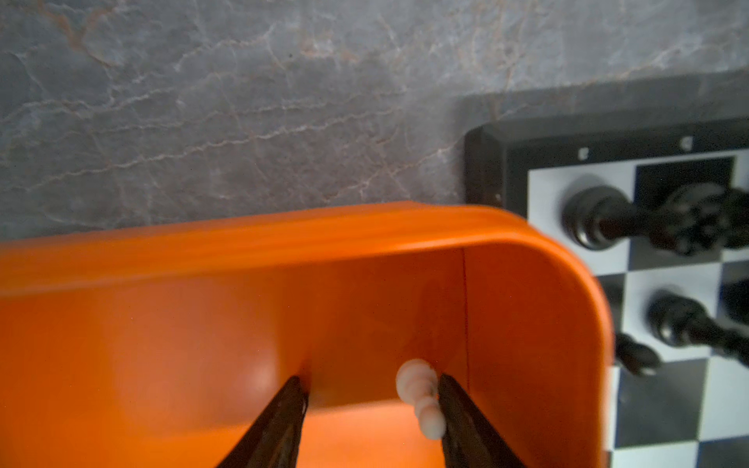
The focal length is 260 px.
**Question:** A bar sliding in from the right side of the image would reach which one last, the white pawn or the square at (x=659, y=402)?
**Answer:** The white pawn.

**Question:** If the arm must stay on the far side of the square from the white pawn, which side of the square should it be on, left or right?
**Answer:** Right.

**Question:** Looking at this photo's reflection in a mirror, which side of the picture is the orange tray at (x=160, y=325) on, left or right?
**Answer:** Right.

